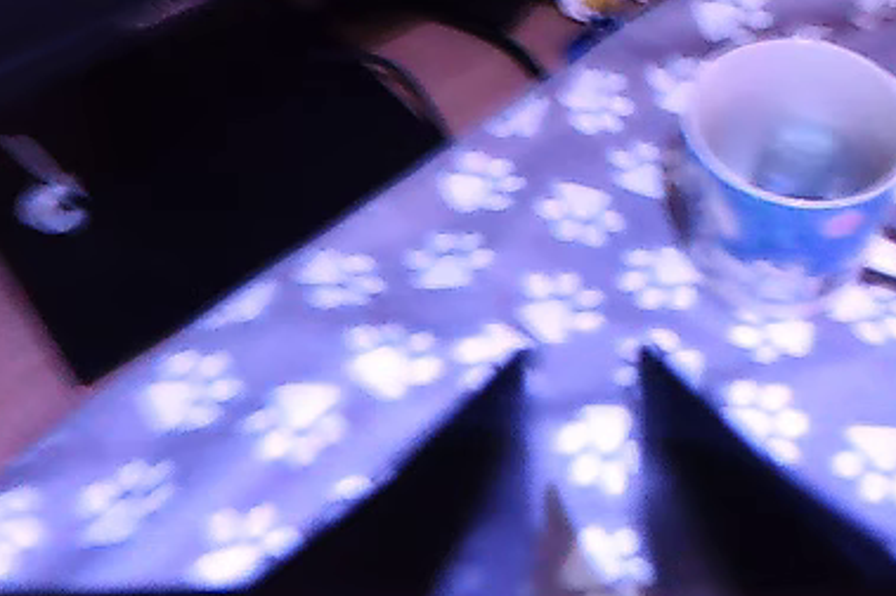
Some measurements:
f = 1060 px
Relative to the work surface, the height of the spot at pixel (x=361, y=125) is 0.00 m.
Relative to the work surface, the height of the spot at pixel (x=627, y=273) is 0.00 m.
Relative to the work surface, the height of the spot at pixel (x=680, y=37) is 0.02 m.
